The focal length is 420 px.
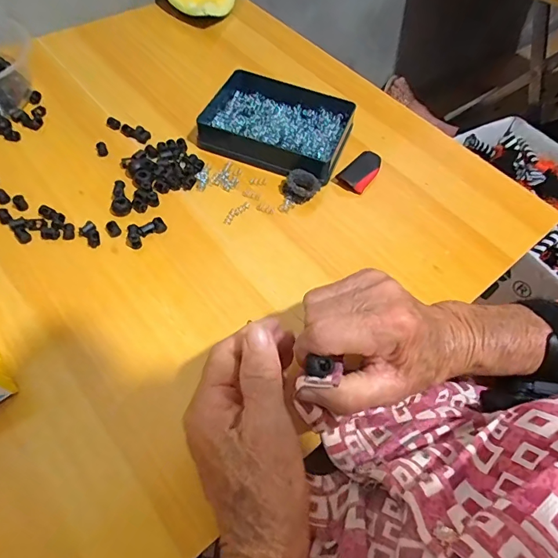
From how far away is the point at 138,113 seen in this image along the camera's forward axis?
18.41 inches

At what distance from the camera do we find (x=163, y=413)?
0.296 metres

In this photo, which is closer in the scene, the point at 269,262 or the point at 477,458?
the point at 477,458

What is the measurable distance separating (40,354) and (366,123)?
0.413 meters

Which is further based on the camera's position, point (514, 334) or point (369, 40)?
point (369, 40)

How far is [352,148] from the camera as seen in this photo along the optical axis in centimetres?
46.0

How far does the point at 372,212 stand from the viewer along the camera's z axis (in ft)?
1.371

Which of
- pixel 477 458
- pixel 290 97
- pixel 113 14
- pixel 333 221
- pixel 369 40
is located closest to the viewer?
pixel 477 458

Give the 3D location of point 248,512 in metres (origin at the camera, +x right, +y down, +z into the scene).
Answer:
(-0.014, 0.110, 0.196)

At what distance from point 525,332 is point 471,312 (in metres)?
0.036

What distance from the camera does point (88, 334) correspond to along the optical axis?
1.065ft

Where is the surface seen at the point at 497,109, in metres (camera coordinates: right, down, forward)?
(0.655, -0.507, 1.244)

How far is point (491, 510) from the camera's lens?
18.1 cm

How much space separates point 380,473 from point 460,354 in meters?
0.094

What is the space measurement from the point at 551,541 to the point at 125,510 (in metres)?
0.232

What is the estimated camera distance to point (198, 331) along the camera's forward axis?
332 mm

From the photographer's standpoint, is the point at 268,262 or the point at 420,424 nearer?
the point at 420,424

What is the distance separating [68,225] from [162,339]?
0.143 metres

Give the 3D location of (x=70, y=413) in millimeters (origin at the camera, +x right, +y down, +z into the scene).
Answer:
(-147, 95, 293)

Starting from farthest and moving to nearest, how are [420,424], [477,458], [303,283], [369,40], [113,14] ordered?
[369,40], [113,14], [303,283], [420,424], [477,458]

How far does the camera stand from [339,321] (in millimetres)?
241

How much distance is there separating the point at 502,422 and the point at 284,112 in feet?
1.229

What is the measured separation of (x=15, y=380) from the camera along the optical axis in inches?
11.76
